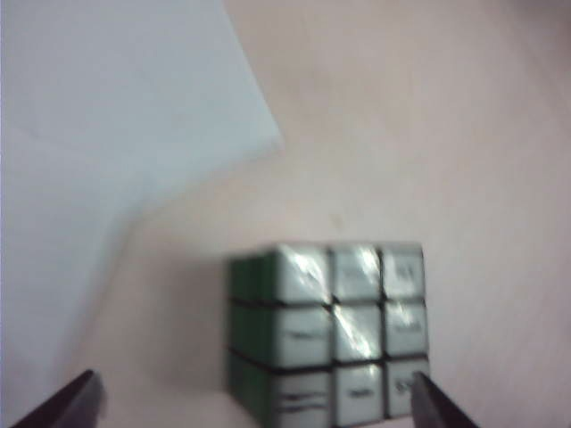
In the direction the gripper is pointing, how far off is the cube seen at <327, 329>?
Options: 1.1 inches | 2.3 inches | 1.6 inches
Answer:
1.1 inches
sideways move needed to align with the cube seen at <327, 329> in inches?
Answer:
0.8 inches to the right
